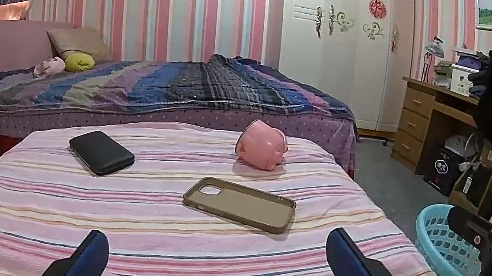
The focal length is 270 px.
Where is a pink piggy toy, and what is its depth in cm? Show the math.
Location: (262, 145)
Edge pixels: (240, 135), (282, 156)
Apparent size = √((282 - 240)² + (156 - 135)²) = 47 px
Physical size ≈ 8.2 cm
Distance = focal length · physical size / apparent size = 270 · 8.2 / 47 = 47.1 cm
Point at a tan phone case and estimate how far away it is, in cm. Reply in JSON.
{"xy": [264, 211], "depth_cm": 35.2}
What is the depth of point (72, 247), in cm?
25.7
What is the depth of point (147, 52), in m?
2.75
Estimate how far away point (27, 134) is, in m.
1.01
